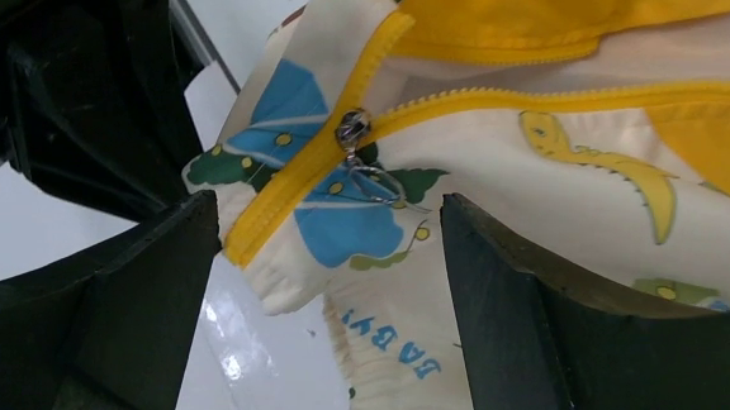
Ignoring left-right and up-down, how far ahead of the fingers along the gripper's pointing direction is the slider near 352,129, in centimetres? 3.0
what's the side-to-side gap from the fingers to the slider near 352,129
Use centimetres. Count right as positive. +0.8
